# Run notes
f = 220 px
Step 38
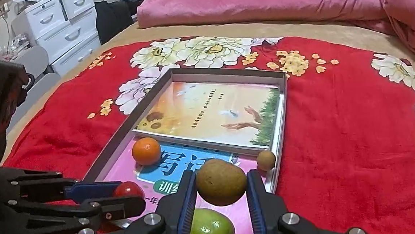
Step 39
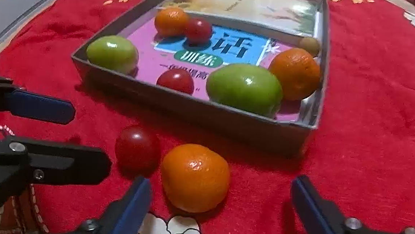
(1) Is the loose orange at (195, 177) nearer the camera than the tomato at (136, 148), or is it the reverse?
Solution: the loose orange
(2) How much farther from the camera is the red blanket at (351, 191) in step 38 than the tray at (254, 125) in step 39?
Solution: 7.5 centimeters
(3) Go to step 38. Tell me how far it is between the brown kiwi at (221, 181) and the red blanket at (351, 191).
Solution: about 18.3 centimeters
